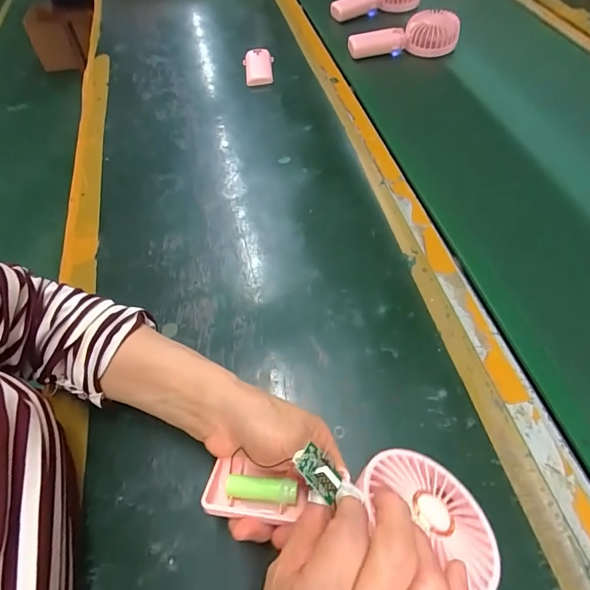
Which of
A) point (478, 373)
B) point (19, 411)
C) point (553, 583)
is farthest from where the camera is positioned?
point (478, 373)

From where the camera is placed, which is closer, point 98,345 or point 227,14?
point 98,345

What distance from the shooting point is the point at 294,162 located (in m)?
0.518

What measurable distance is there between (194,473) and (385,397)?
0.572 ft

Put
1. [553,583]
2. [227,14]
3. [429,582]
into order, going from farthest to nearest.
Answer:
[227,14] > [553,583] > [429,582]

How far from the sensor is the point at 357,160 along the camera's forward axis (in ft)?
1.669

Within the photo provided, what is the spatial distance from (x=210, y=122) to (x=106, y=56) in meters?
0.327

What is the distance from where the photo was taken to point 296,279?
0.424 metres

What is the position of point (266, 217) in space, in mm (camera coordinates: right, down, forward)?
(-36, -97, 470)

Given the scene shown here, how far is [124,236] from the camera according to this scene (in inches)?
18.21

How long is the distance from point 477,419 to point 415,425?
0.051 meters

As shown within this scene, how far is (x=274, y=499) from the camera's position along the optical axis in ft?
0.890

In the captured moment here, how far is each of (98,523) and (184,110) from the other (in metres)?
0.542

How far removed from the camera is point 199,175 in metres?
0.504

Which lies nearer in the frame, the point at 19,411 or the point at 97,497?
the point at 19,411

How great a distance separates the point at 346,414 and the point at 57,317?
0.256 m

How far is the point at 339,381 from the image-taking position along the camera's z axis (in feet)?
1.196

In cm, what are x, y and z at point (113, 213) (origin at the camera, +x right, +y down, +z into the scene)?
(-23.9, -10.8, 48.8)

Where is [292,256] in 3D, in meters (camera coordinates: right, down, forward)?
(-0.005, -0.045, 0.440)

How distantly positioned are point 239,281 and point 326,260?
99 millimetres

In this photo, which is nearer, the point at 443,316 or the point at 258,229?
the point at 443,316

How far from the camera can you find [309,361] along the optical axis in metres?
0.374

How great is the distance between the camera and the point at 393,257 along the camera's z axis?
434mm
